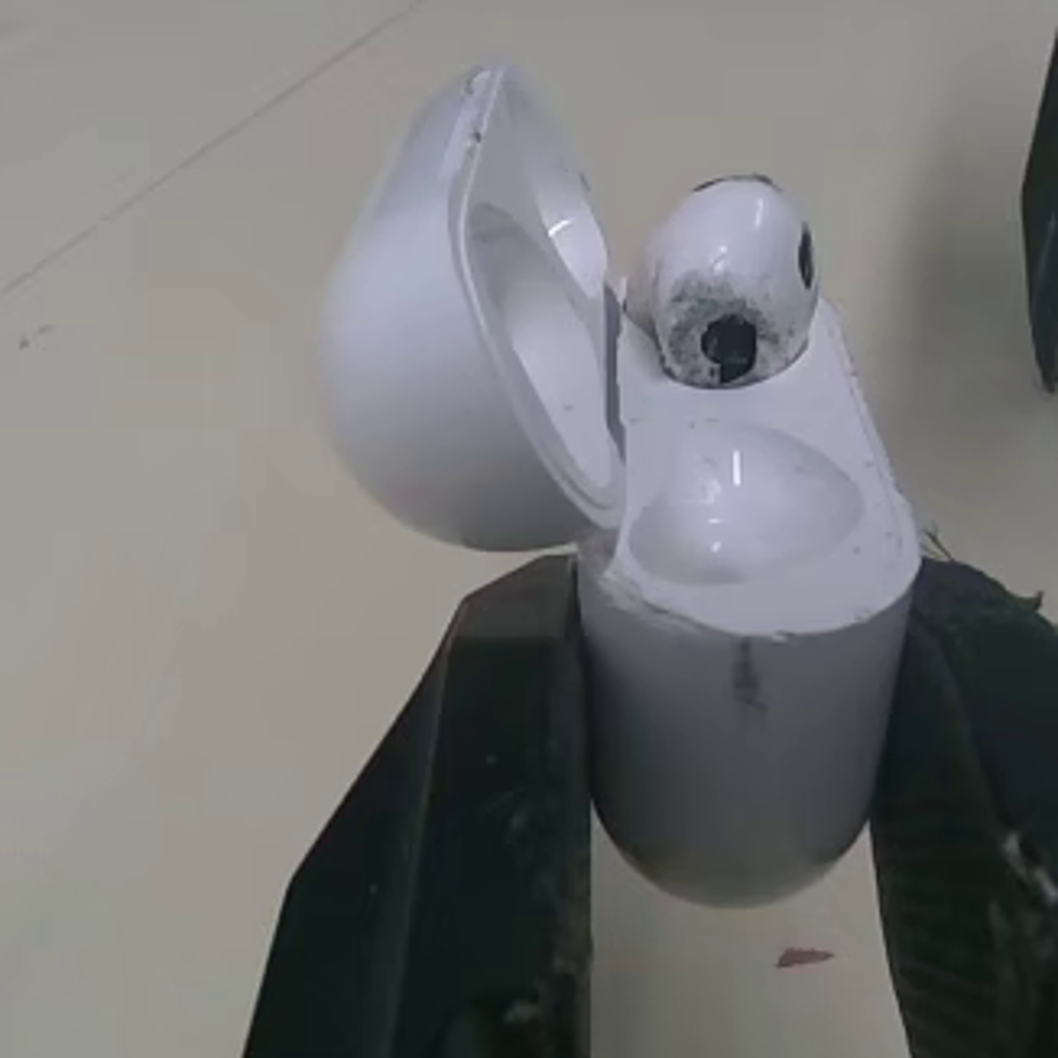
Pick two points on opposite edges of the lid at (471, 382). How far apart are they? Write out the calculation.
True span ≈ 3.1 cm
Edge pixels: (464, 80), (475, 547)
Span in the image = √((475 - 464)² + (547 - 80)²) = 467 px
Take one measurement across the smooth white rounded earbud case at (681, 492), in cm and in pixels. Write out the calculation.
True span ≈ 5.0 cm
Edge pixels: (417, 120), (875, 766)
Span in the image = √((875 - 417)² + (766 - 120)²) = 792 px
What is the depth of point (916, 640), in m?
0.08
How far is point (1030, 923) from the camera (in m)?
0.06
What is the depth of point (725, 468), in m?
0.08
